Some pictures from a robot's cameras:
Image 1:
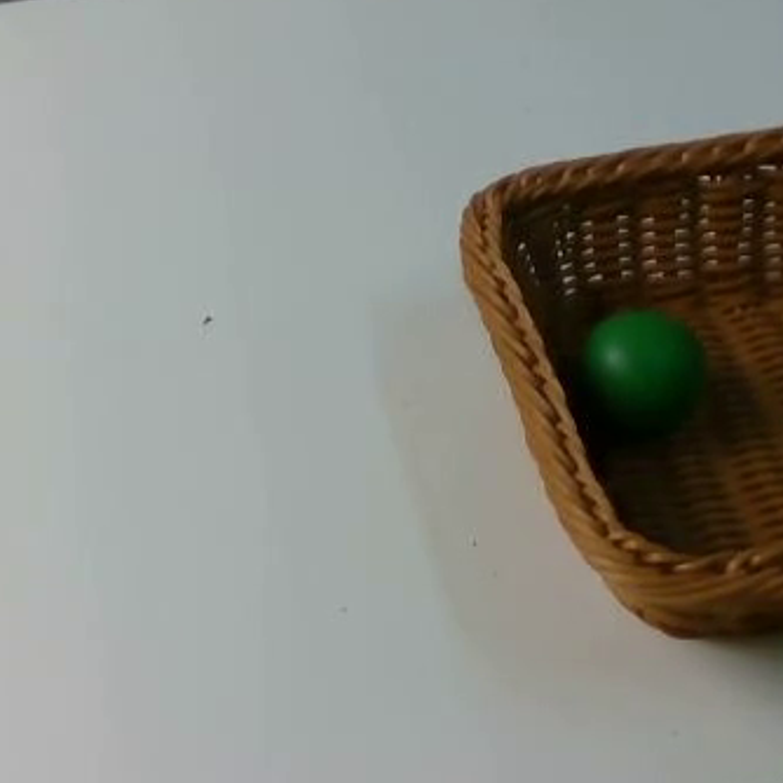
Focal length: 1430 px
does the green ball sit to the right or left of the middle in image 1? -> right
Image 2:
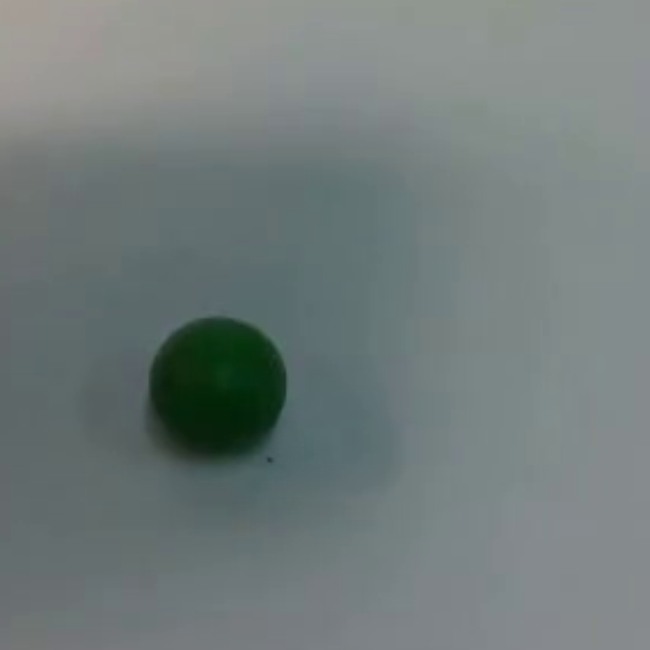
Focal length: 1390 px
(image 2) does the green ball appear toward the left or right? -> left
